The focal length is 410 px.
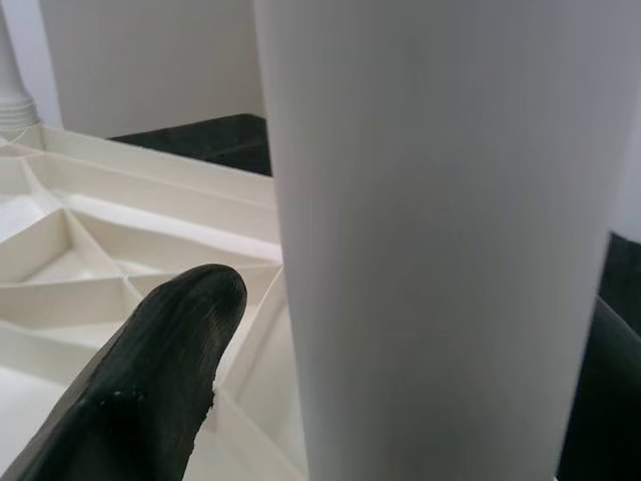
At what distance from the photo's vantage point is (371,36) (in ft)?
0.150

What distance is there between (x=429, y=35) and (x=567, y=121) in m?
0.020

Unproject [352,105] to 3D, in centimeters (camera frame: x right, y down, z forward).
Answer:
(0.4, -1.6, 5.0)

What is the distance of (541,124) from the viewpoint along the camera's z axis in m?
0.048

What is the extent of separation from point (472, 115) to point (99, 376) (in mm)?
62

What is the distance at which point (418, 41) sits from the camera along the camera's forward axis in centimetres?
4.4

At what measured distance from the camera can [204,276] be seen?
83mm

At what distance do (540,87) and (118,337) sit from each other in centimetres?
7.0

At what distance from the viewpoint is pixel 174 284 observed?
0.259 feet

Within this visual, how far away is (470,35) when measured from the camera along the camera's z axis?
0.043m

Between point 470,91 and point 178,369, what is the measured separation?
58mm

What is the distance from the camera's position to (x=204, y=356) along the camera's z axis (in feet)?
0.240

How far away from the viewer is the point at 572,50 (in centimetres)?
4.6

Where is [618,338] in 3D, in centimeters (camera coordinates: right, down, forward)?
(4.6, 1.6, 6.3)

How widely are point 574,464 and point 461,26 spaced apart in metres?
0.065

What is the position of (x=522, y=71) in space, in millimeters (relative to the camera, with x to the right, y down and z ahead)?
(23, -18, 45)

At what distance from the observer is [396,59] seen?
4.6cm
